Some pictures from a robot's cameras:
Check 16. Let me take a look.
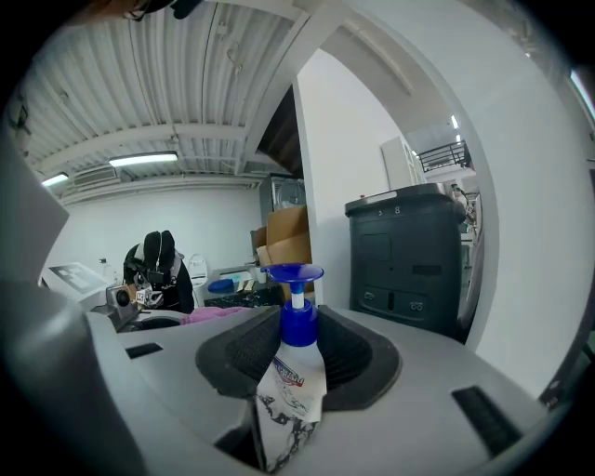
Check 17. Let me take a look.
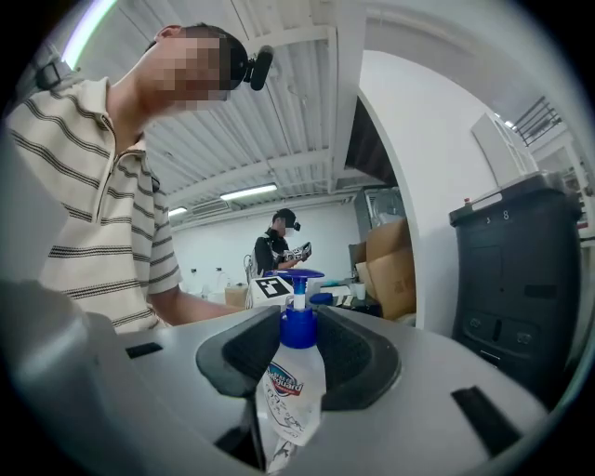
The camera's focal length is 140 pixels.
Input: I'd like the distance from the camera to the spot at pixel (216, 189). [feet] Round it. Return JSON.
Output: {"result_ft": 9}
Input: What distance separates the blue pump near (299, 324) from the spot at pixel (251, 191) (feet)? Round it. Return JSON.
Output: {"result_ft": 9}
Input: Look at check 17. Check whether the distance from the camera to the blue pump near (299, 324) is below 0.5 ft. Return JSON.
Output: {"result": true}
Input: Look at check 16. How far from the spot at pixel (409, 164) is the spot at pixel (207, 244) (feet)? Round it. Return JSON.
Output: {"result_ft": 12}
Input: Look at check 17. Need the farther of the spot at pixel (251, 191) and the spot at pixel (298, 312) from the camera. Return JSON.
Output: {"result": "spot at pixel (251, 191)"}
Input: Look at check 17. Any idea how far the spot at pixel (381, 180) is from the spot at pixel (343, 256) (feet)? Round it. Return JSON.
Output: {"result_ft": 6}
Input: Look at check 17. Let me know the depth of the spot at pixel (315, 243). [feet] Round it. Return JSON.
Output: {"result_ft": 11}
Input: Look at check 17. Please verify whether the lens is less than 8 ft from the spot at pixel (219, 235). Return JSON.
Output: {"result": false}
